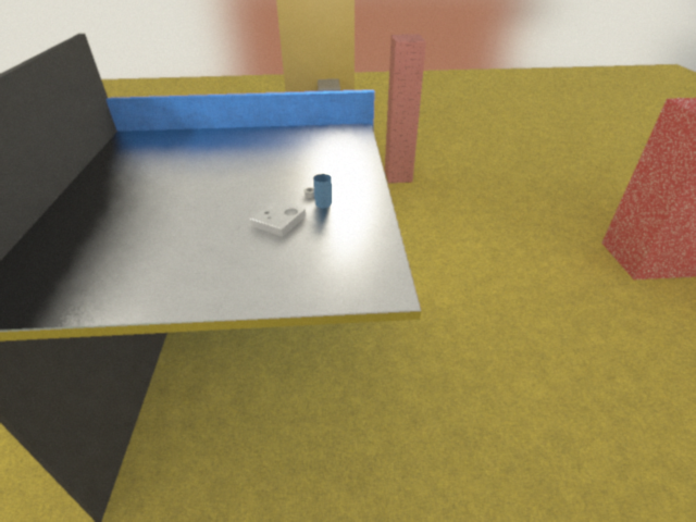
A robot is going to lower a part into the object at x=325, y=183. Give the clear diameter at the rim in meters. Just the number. 0.050
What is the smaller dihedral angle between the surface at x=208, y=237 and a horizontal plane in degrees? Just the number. 0
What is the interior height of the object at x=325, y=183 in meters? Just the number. 0.076
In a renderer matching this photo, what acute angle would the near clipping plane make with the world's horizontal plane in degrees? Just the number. 51
